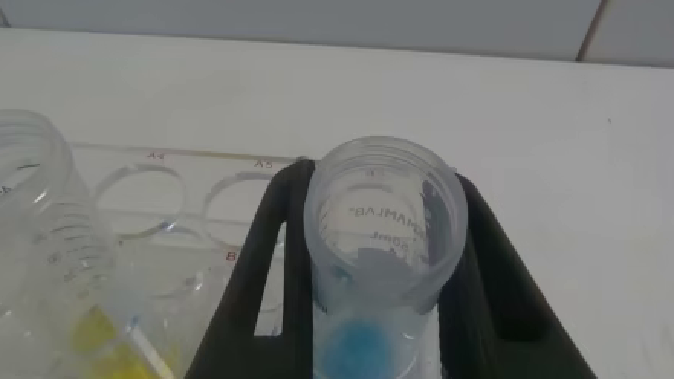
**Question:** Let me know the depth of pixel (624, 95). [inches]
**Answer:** Approx. 12.1 in

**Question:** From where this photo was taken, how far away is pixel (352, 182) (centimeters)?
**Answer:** Approx. 11.8 cm

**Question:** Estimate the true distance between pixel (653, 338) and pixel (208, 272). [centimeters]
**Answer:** Approx. 18.9 cm

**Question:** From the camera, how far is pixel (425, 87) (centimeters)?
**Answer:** Approx. 31.1 cm

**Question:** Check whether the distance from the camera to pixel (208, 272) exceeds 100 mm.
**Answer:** Yes

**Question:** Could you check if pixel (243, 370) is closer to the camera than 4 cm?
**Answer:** No

